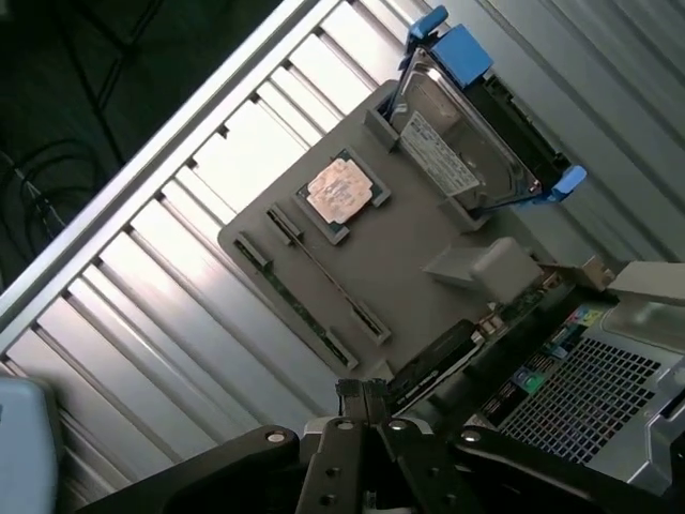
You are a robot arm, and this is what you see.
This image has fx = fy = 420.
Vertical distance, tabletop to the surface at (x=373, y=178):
2 cm.
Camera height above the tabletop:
37 cm.
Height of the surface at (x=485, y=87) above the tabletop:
15 cm.
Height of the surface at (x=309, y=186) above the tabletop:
2 cm.
